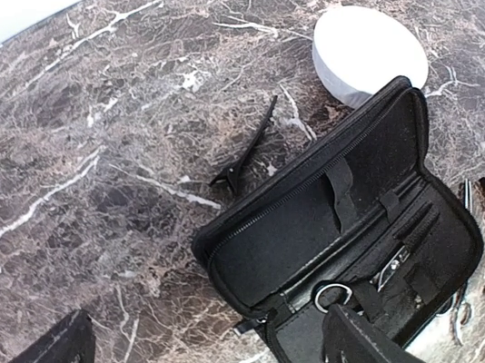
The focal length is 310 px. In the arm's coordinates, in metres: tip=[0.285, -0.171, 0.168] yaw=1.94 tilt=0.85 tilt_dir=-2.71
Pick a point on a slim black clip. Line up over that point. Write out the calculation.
Slim black clip: at (230, 174)
Going straight down, the gripper lands at: (223, 309)
Gap right in the picture ≈ 0.009 m
Gap up in the picture ≈ 0.114 m
Picture right, in the arm's axes = (cos(yaw), sin(yaw)) = (cos(1.94), sin(1.94)) = (-0.361, 0.933)
Picture up, in the arm's axes = (-sin(yaw), cos(yaw)) = (-0.933, -0.361)
Move = gap right · picture right + gap up · picture up = 0.009 · (-0.361, 0.933) + 0.114 · (-0.933, -0.361) = (-0.110, -0.033) m
Target = tip + move = (0.285, -0.171) + (-0.110, -0.033) = (0.175, -0.204) m
Length of the move = √((-0.110)² + (-0.033)²) = 0.115 m
Lined up already (within 0.02 m)? 0.115 ≥ 0.02, so no
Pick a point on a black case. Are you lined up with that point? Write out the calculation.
Black case: at (359, 198)
Going straight down, the gripper lands at: (223, 309)
Gap right in the picture ≈ 0.110 m
Gap up in the picture ≈ 0.077 m
Picture right, in the arm's axes = (cos(yaw), sin(yaw)) = (cos(1.94), sin(1.94)) = (-0.361, 0.933)
Picture up, in the arm's axes = (-sin(yaw), cos(yaw)) = (-0.933, -0.361)
Move = gap right · picture right + gap up · picture up = 0.110 · (-0.361, 0.933) + 0.077 · (-0.933, -0.361) = (-0.112, 0.075) m
Target = tip + move = (0.285, -0.171) + (-0.112, 0.075) = (0.173, -0.096) m
Length of the move = √((-0.112)² + 0.075²) = 0.135 m
Lined up (within 0.02 m)? 0.135 ≥ 0.02, so no
